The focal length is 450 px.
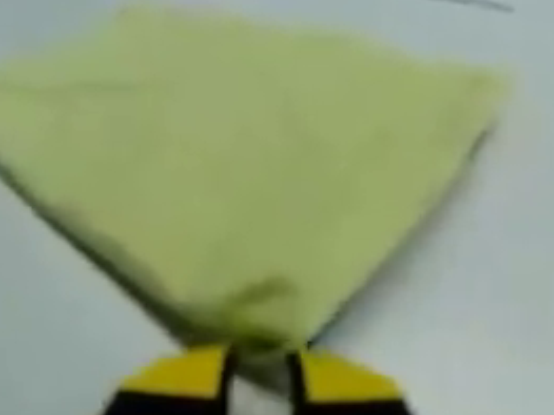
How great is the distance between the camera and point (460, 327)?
140mm

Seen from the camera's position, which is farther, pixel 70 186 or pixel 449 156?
pixel 70 186

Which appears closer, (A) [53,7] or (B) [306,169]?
(B) [306,169]

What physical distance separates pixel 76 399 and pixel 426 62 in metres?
0.269

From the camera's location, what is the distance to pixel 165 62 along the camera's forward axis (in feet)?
0.974

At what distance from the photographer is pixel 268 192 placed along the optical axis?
186mm

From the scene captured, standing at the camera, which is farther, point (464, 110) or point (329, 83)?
point (329, 83)

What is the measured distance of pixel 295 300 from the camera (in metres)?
0.130

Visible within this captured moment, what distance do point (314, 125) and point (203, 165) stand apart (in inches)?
2.30

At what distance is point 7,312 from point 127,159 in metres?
0.101

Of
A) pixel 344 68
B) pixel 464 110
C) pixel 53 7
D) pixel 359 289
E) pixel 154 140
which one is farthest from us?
pixel 53 7

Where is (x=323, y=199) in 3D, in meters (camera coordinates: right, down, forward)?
(0.019, -0.003, 0.177)

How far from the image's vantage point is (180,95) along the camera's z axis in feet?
0.849

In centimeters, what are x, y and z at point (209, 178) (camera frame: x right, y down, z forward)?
(-3.1, -1.3, 20.0)

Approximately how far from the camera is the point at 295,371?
0.345ft

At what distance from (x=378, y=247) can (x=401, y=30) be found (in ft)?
0.732

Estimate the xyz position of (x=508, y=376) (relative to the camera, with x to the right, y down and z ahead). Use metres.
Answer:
(0.075, 0.057, 0.123)

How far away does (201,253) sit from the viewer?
167 millimetres

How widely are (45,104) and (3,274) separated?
14.8 cm

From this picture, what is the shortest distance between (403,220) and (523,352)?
0.068 m

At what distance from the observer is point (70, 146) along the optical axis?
236 millimetres

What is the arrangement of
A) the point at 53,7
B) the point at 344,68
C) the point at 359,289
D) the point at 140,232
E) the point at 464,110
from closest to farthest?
the point at 359,289 < the point at 140,232 < the point at 464,110 < the point at 344,68 < the point at 53,7

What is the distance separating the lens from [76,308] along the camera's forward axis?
15.9 cm
